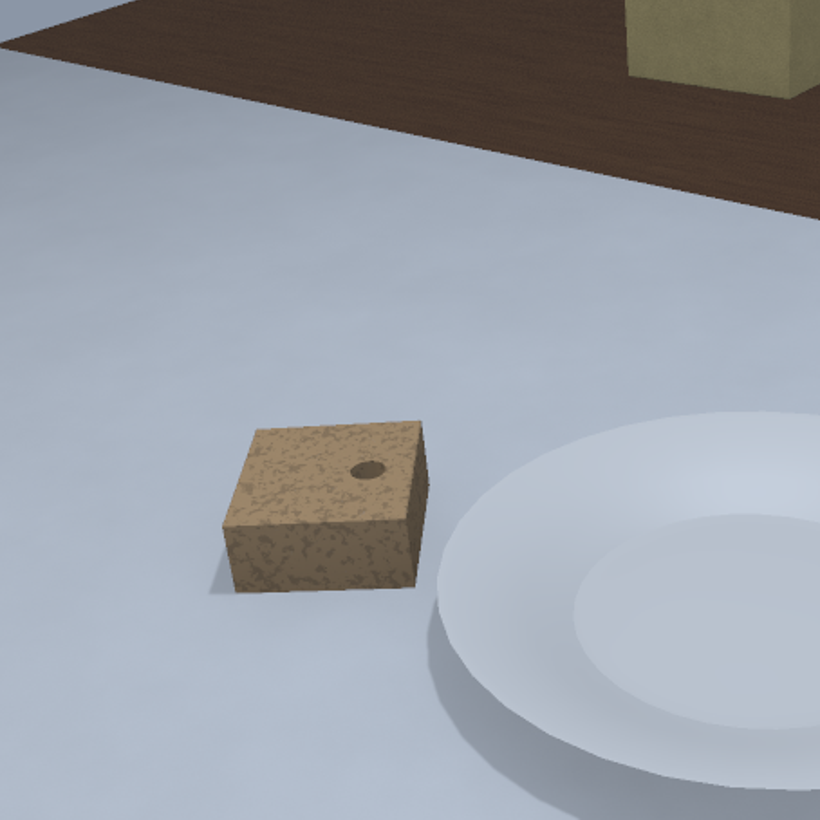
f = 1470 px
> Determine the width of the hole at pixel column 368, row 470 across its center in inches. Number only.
0.5
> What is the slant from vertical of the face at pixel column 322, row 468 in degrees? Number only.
90
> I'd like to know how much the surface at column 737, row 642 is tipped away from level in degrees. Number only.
0
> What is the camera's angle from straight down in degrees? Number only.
61
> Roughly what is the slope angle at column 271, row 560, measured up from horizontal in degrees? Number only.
90
